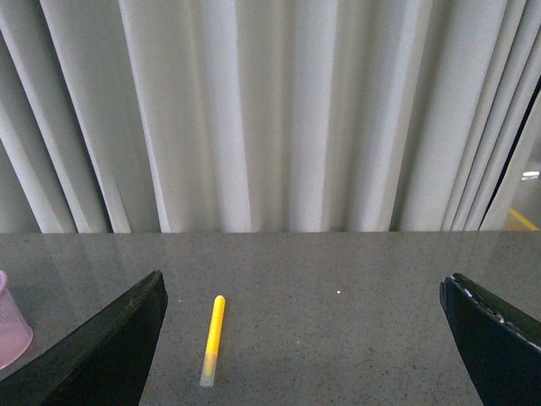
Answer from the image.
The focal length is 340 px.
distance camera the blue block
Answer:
No blue block visible.
